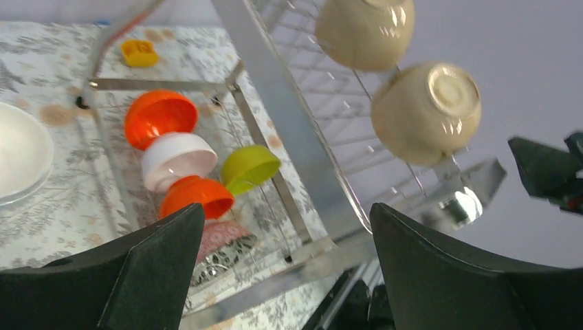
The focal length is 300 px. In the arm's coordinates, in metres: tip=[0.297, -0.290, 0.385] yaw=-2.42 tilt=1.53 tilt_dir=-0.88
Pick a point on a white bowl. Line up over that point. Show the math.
White bowl: at (179, 156)
Spot straight below the gripper: (119, 316)
Gap right in the picture ≈ -0.010 m (measured in the arm's xy plane; from this camera angle, the point appears right of the landing spot)
Gap up in the picture ≈ 0.182 m
Picture right, in the arm's axes = (cos(yaw), sin(yaw)) = (cos(-2.42), sin(-2.42)) = (-0.751, -0.661)
Picture up, in the arm's axes = (-sin(yaw), cos(yaw)) = (0.661, -0.751)
Move = gap right · picture right + gap up · picture up = -0.010 · (-0.751, -0.661) + 0.182 · (0.661, -0.751) = (0.128, -0.130) m
New position = tip + move = (0.297, -0.290) + (0.128, -0.130) = (0.425, -0.420) m
Distance to move = √(0.128² + (-0.130)²) = 0.182 m
Lined up to begin with (within 0.02 m)? 0.182 ≥ 0.02, so no
